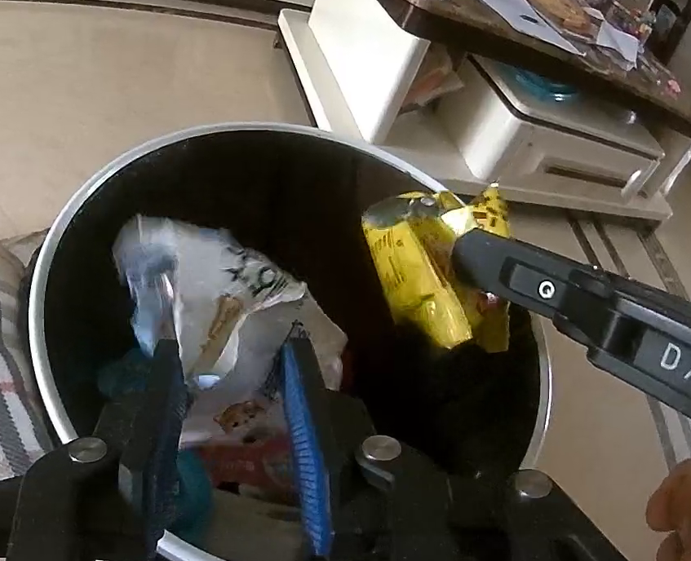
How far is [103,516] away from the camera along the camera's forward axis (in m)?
0.06

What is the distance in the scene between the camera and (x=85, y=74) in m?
1.03

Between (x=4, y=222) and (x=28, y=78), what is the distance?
0.47 metres

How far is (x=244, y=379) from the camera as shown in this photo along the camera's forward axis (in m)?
0.11

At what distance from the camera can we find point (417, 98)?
3.263ft

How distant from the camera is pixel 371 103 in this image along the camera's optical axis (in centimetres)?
96.8

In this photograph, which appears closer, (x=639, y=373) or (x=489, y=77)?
(x=639, y=373)

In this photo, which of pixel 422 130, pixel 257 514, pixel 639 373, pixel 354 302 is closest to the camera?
pixel 639 373

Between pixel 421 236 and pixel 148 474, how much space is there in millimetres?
119

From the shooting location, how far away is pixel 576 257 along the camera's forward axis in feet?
4.01

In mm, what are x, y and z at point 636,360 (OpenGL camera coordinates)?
(67, -19, -100)

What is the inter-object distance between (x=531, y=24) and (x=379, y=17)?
305 millimetres

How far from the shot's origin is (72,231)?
0.16 m

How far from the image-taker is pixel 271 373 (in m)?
0.12

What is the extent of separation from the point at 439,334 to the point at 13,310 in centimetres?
15.2

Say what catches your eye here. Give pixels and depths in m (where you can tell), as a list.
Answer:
- crumpled white snack wrapper (242, 289)
- cluttered coffee table (487, 11): 0.773 m
- yellow wrapper (422, 272): 0.163 m

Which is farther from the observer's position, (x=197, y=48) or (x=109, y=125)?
(x=197, y=48)

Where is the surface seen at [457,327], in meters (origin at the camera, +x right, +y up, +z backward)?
(0.036, -0.015, -0.158)
